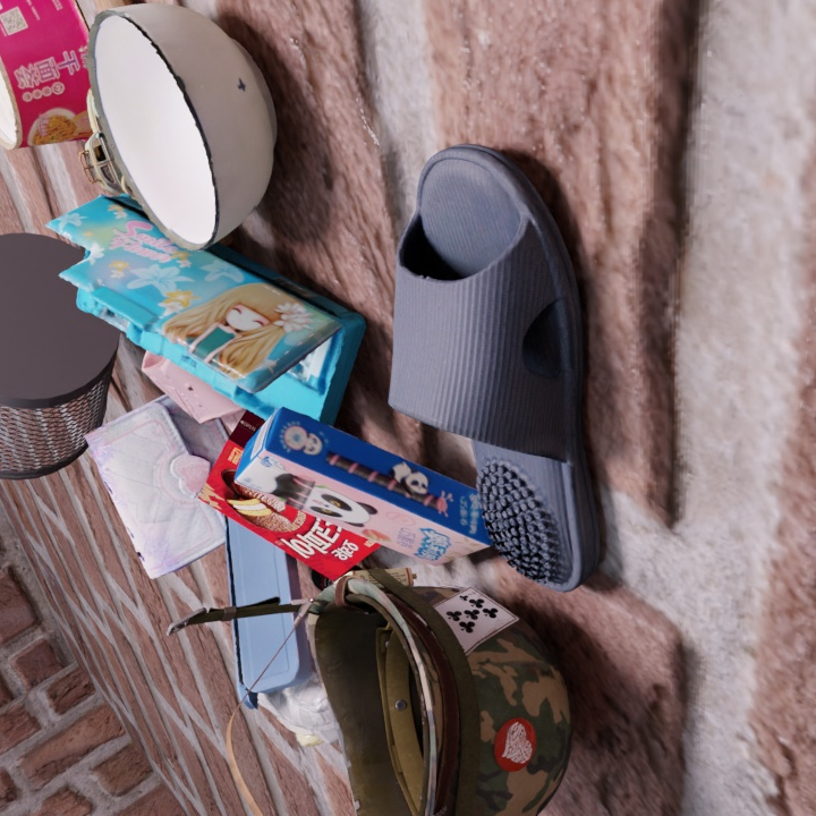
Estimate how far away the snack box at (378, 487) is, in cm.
66.1
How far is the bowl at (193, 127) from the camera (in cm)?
65.8
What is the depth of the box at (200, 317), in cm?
69.5
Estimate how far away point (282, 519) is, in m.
0.784
